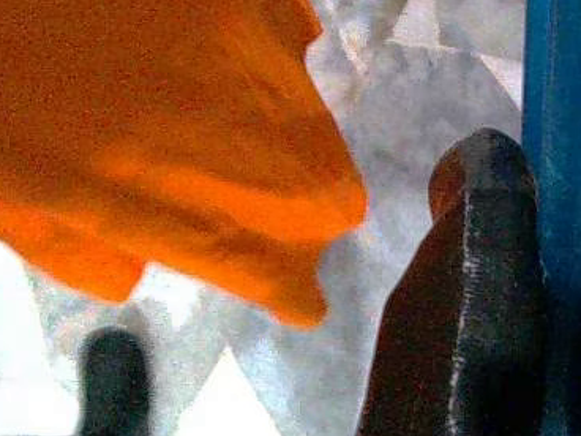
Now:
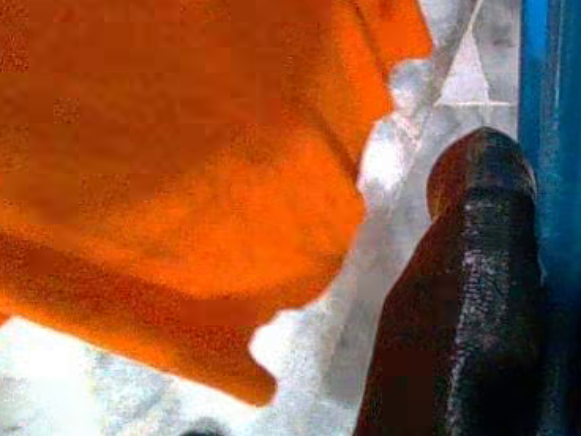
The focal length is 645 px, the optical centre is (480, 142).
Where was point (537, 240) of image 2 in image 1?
on the gripper
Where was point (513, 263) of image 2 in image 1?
on the gripper
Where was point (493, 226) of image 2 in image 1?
on the gripper
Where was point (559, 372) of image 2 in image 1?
on the gripper
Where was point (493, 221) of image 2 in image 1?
on the gripper
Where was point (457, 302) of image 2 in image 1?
on the gripper
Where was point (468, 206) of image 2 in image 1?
on the gripper
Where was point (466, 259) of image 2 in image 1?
on the gripper
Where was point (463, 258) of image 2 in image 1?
on the gripper
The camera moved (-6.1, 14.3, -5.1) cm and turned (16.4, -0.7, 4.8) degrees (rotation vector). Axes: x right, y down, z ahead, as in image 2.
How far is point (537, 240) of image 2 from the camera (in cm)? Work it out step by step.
Same point in image 1: it moves with the camera, so can't triangulate
Depth ~ 6.8 cm
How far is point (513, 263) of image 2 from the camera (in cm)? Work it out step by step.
Same point in image 1: it moves with the camera, so can't triangulate
Depth ~ 6.5 cm
